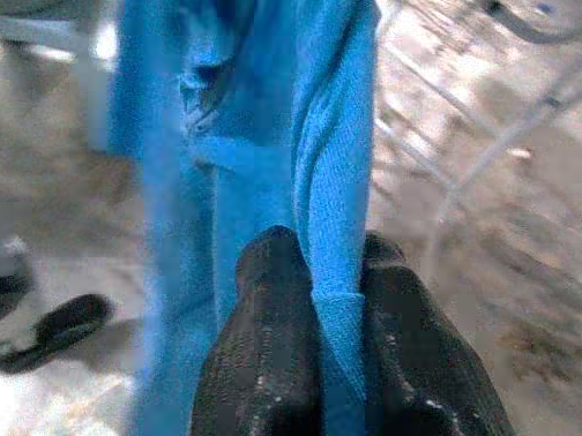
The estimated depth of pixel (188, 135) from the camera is 15.6 centimeters.
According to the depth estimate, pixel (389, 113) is 109.9 centimeters from the camera.
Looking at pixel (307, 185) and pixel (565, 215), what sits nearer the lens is pixel (307, 185).
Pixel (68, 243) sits 85.7 centimeters from the camera.
